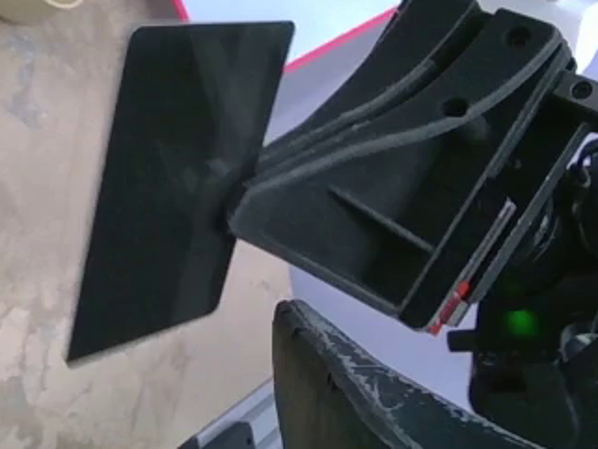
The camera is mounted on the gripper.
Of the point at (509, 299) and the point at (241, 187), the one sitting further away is the point at (509, 299).
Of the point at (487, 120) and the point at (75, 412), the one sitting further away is the point at (75, 412).
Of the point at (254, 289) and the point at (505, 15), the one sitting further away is the point at (254, 289).
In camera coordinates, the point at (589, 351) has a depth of 352 millimetres.
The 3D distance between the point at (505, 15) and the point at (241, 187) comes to 110 millimetres.
